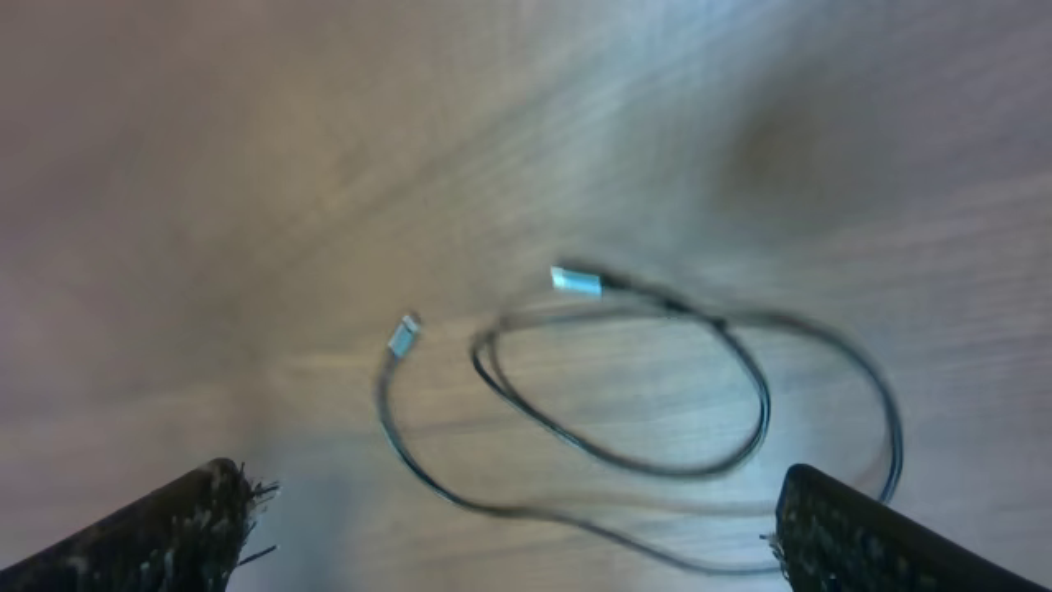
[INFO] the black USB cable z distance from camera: 30.5 centimeters
